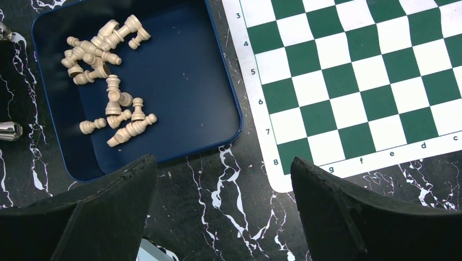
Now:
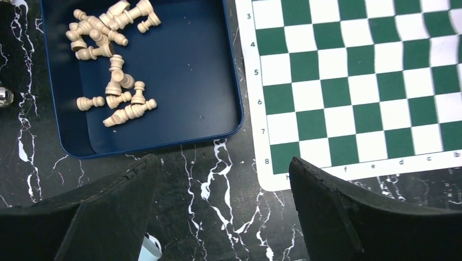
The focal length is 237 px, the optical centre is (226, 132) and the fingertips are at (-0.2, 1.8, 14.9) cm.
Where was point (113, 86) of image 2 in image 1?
[112, 106]
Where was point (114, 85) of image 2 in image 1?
[113, 105]
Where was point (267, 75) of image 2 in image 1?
[265, 73]
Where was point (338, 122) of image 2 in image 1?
[347, 111]
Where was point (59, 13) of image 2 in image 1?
[53, 43]
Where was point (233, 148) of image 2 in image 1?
[239, 152]
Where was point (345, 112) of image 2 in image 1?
[353, 100]
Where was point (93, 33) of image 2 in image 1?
[86, 57]
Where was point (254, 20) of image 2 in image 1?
[244, 18]
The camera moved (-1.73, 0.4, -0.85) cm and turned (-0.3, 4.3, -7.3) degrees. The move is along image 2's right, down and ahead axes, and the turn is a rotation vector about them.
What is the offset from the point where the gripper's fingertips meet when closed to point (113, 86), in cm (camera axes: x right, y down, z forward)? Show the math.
Same point in image 1: (112, 106)
Lens distortion: small
With the camera's turn undone = (112, 106) rotated by (0.3, -4.3, 7.3) degrees = (94, 88)
Disparity in x = 94 - 113 = -19 px
Pixels from centre = 94 - 226 = -132 px
Depth = (focal length · move right - pixels from centre · move ahead) / disparity = (237 · (-1.73) - (-132) · (-0.85)) / (-19) = (-410.01 - 112.2) / (-19) = -522.21 / (-19) = 27.5 cm
Right of the camera ≈ -13.3 cm
Down from the camera ≈ -5.4 cm
Offset = (right, down, depth) - fingertips = (-13.3, -5.4, 27.5) - (-0.2, 1.8, 14.9) = (-13.1, -7.2, 12.6) cm
Between the fingers? no
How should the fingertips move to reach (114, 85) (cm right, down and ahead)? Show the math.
Same point in image 1: (113, 105)
Lens distortion: small
With the camera's turn undone = (113, 105) rotated by (0.3, -4.3, 7.3) degrees = (95, 87)
Disparity in x = 95 - 114 = -19 px
Pixels from centre = 95 - 226 = -131 px
Depth = (focal length · move right - pixels from centre · move ahead) / disparity = (237 · (-1.73) - (-131) · (-0.85)) / (-19) = (-410.01 - 111.35) / (-19) = -521.36 / (-19) = 27.4 cm
Right of the camera ≈ -13.2 cm
Down from the camera ≈ -5.5 cm
Offset = (right, down, depth) - fingertips = (-13.2, -5.5, 27.4) - (-0.2, 1.8, 14.9) = (-13.0, -7.3, 12.5) cm
Between the fingers? no
